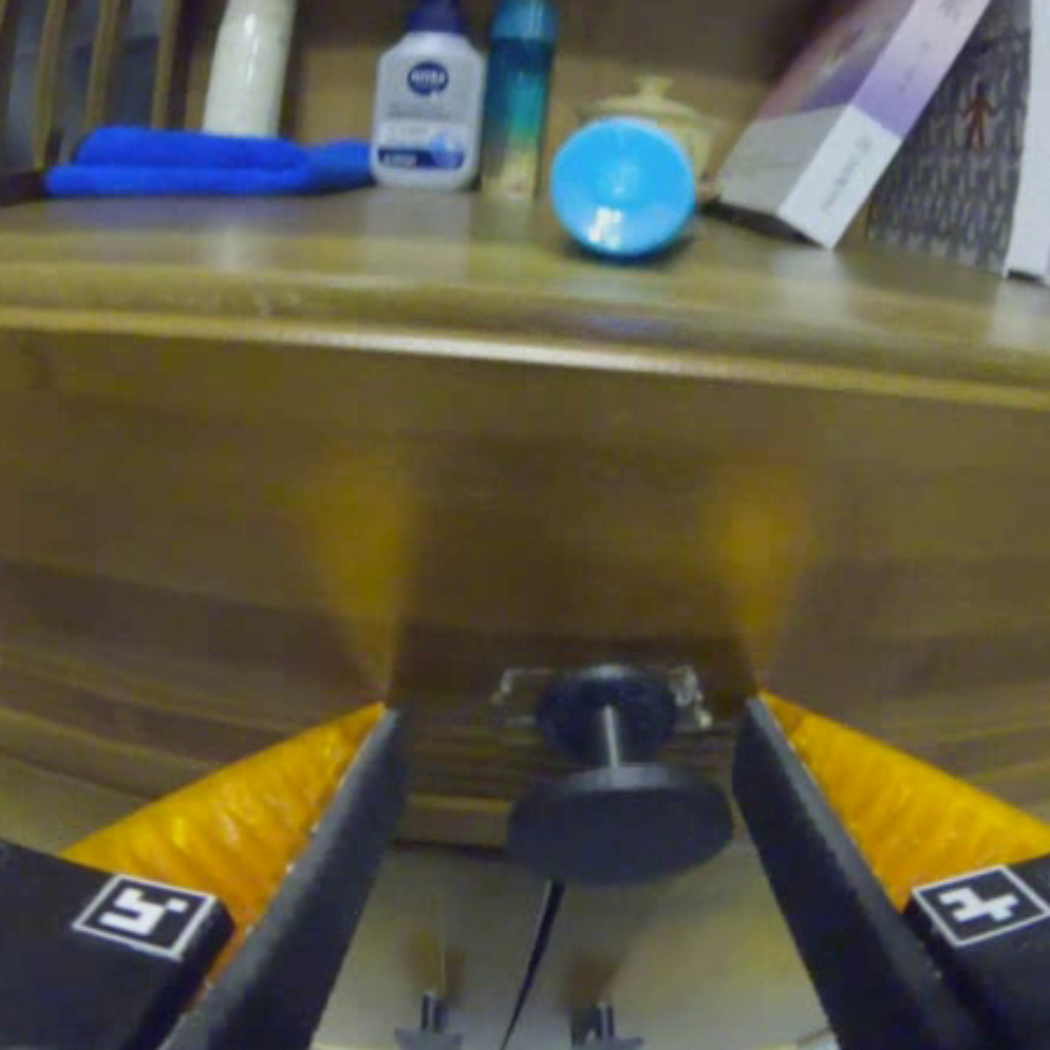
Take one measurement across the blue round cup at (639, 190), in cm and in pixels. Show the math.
True size ≈ 3.5 cm
Edges: (550, 190), (695, 190)
Size in pixels = 695 − 550 = 145 px
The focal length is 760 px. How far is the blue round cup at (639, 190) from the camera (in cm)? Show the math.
Distance from the camera = focal length × true size ÷ size in pixels = 760 × 3.5 ÷ 145 = 18.3 cm
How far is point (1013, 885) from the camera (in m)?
0.061
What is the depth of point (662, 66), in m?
0.429
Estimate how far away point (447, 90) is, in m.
0.393
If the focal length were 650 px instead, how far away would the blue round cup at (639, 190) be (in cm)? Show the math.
Distance from the camera = focal length × true size ÷ size in pixels = 650 × 3.5 ÷ 145 = 15.7 cm
